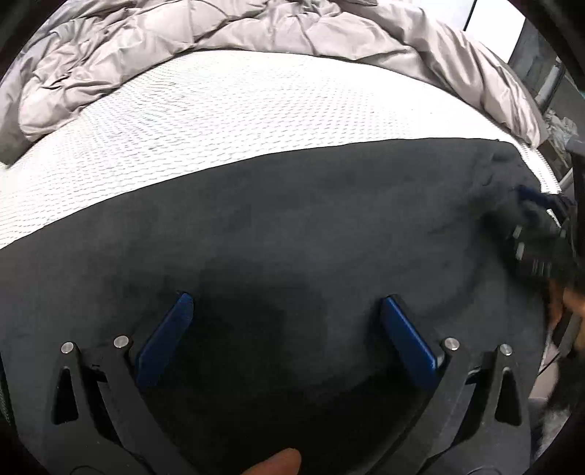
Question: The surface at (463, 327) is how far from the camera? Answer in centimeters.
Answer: 10.8 centimeters

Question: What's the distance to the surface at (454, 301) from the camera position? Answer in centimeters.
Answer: 11.9 centimeters

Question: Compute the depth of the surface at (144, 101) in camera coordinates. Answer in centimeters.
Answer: 23.9 centimeters

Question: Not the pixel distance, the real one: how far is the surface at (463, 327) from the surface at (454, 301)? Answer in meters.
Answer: 0.021 meters

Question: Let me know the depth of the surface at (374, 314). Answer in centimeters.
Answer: 11.7 centimeters

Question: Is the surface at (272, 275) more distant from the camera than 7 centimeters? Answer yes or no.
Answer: yes

